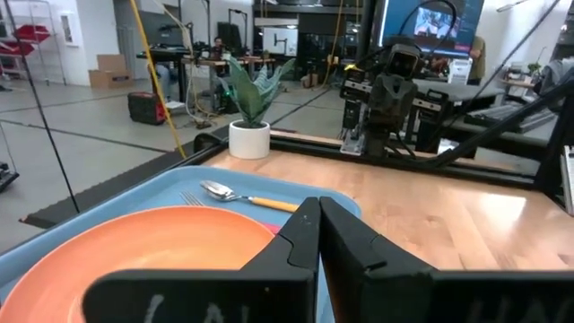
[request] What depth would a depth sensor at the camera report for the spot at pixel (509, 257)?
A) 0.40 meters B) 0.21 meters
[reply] A)
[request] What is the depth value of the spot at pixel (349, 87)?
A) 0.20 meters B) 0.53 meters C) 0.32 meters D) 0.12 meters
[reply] B)
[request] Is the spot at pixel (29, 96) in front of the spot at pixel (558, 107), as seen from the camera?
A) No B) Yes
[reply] A)
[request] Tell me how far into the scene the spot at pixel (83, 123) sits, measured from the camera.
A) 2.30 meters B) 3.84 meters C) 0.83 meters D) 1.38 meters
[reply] B)
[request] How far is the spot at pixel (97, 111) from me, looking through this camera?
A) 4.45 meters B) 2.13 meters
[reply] A)
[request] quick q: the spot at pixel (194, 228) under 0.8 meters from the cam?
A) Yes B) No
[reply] A)
